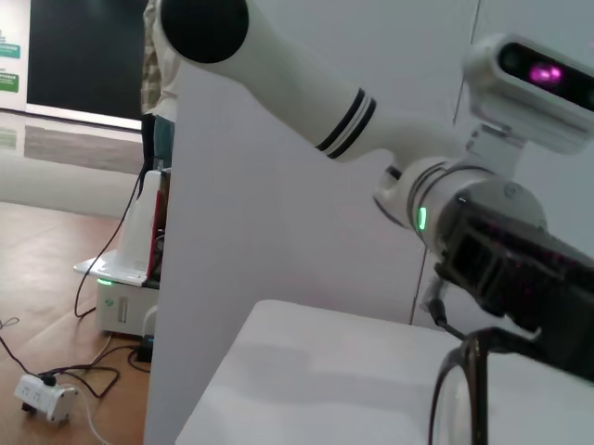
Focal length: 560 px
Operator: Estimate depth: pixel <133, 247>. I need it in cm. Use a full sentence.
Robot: Pixel <133, 247> lies at roughly 198.5 centimetres from the camera.
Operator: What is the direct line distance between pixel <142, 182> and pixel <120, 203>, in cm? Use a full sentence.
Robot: The estimated distance from pixel <120, 203> to pixel <142, 182> is 159.5 centimetres.
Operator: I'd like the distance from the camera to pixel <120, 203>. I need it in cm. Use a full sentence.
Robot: From the lens, pixel <120, 203> is about 350.7 centimetres away.
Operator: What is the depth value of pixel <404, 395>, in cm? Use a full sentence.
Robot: The estimated depth of pixel <404, 395> from the camera is 56.8 centimetres.
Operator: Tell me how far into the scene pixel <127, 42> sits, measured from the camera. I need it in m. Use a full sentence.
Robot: Pixel <127, 42> lies at roughly 4.345 metres from the camera.
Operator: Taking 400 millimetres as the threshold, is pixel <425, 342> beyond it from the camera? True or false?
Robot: true
